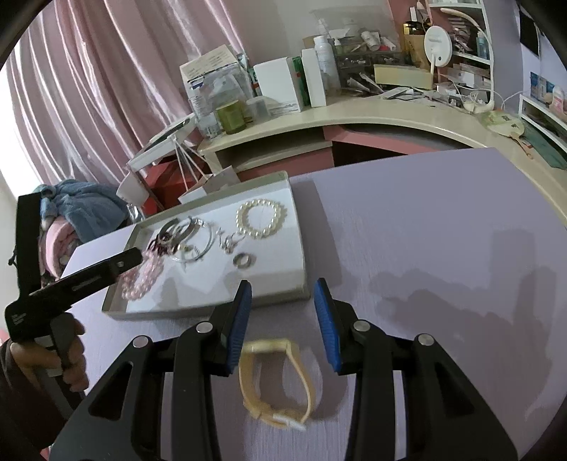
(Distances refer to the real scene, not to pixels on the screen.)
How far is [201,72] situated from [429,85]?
0.803m

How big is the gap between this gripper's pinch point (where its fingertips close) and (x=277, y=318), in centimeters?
7.7

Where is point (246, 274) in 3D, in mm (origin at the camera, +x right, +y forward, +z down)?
(-40, 235, 48)

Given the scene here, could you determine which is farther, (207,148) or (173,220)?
(207,148)

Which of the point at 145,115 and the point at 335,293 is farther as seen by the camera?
the point at 145,115

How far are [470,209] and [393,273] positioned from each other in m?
0.149

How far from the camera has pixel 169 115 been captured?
78.6 cm

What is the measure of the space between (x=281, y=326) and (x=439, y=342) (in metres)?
0.143

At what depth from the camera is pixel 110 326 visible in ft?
0.762

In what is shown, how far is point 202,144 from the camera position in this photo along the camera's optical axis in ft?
2.052

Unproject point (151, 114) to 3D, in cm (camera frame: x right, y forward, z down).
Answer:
(-62.3, 79.6, -55.0)

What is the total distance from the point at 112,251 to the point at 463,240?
60.4cm

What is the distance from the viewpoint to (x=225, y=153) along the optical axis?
64.3cm

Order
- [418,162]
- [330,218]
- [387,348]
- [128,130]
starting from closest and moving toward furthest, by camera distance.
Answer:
[387,348] < [330,218] < [418,162] < [128,130]

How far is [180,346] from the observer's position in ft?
0.210

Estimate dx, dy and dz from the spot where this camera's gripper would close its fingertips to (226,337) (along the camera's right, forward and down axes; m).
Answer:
(-0.022, -0.055, 0.004)

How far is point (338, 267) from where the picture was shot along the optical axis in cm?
21.0

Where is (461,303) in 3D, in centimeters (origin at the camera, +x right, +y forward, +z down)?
(16.3, 14.1, 6.6)

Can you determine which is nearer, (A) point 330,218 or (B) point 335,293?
(B) point 335,293

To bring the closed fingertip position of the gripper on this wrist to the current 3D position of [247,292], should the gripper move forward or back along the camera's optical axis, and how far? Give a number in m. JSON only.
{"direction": "back", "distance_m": 0.021}

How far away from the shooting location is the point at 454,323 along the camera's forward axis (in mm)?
133

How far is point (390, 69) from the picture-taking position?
21.12 inches

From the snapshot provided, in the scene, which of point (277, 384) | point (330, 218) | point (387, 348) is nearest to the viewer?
point (387, 348)

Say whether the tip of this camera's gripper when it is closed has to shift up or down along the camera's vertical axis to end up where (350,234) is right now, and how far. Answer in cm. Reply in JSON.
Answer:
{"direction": "up", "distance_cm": 3.2}

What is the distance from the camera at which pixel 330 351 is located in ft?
0.243

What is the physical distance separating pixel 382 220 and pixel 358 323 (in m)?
0.183

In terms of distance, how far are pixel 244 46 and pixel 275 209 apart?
776mm
